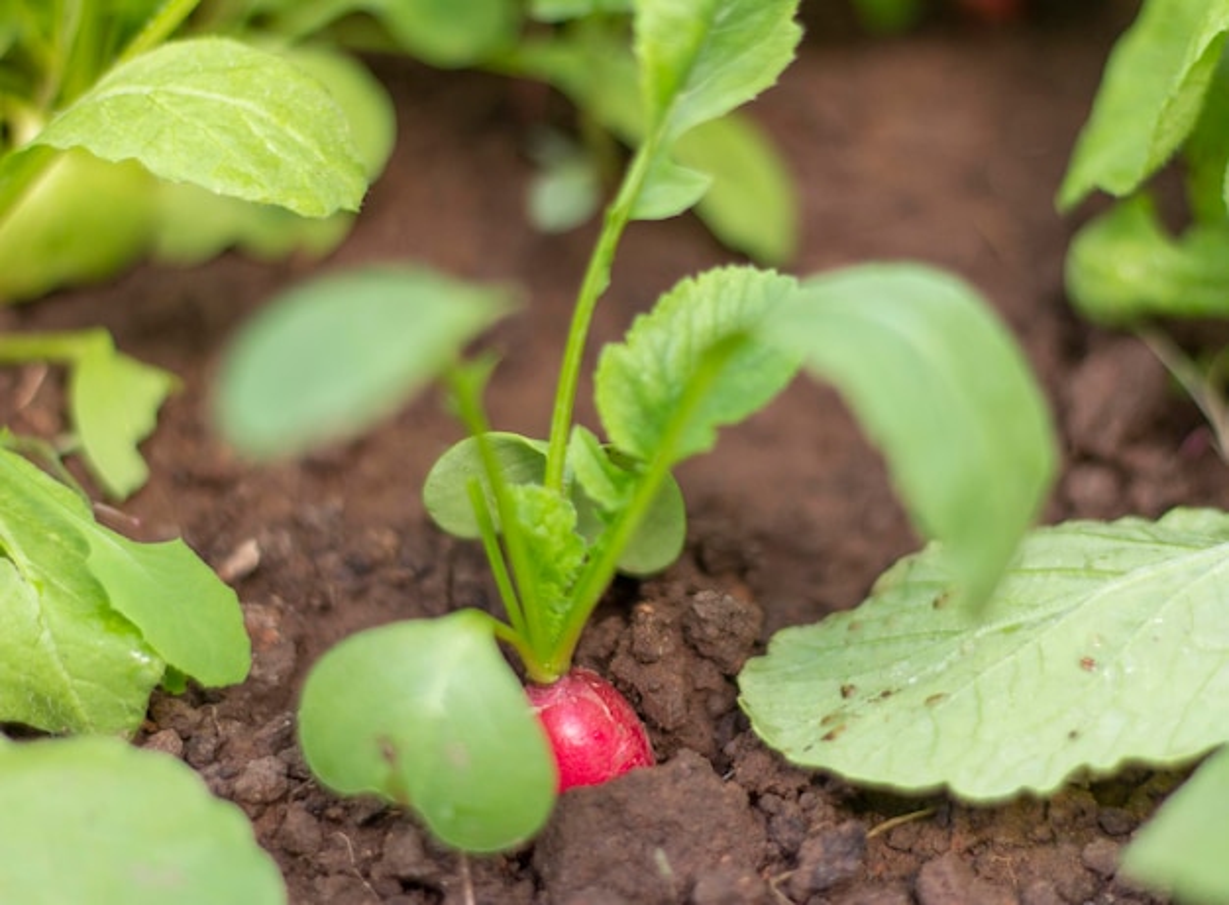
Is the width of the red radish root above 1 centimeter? Yes.
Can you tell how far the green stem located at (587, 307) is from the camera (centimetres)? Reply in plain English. 44.8 centimeters from the camera.
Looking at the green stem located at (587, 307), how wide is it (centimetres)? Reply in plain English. I'd put it at 0.4 centimeters.
